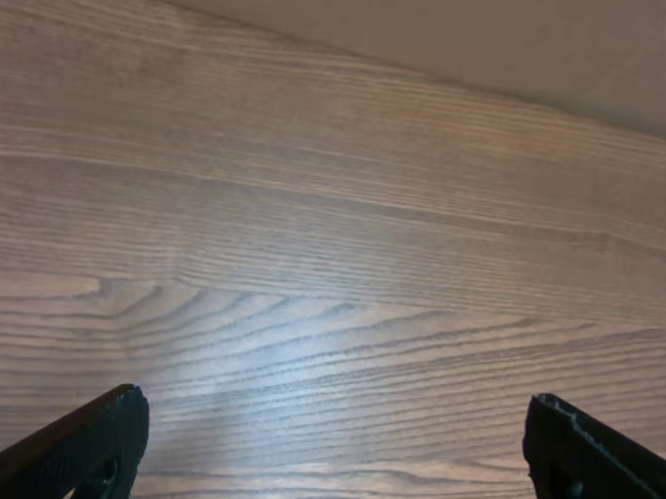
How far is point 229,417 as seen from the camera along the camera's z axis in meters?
0.31

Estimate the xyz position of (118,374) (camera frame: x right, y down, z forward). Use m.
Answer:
(-0.141, 0.083, 0.296)

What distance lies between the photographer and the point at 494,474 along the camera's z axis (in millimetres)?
359

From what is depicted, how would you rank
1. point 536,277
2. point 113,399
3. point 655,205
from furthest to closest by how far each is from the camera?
point 655,205 > point 536,277 > point 113,399

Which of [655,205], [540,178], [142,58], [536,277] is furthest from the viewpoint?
[655,205]

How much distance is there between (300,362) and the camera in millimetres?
337

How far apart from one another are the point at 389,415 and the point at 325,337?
0.08 meters

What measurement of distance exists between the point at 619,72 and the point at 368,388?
0.42 meters

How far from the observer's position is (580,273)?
1.506 ft

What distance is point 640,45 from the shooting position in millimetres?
431

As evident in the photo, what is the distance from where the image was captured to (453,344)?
38.4 centimetres

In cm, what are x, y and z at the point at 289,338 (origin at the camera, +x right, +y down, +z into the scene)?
(-3.3, 6.7, 34.0)

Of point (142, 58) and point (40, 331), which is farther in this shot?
point (142, 58)

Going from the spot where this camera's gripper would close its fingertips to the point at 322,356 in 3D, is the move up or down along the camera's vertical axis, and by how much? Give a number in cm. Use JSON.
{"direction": "down", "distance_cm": 4.8}

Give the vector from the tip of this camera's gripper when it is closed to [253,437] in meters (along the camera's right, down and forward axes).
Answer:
(-0.056, 0.096, 0.215)

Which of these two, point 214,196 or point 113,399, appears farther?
point 214,196

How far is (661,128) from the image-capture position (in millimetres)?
575

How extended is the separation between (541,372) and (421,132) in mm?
254

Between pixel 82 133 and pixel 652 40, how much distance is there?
0.52 m

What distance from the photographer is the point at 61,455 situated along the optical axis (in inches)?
2.67

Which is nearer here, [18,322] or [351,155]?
[18,322]

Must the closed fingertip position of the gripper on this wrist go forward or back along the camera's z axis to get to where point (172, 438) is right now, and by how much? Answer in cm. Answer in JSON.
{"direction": "forward", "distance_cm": 20.0}

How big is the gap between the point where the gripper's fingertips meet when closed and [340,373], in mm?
257

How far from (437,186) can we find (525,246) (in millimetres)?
108

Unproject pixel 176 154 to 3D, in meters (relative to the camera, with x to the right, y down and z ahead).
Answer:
(-0.124, -0.075, 0.359)

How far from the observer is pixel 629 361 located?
0.44 m

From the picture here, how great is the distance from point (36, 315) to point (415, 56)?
1.303 feet
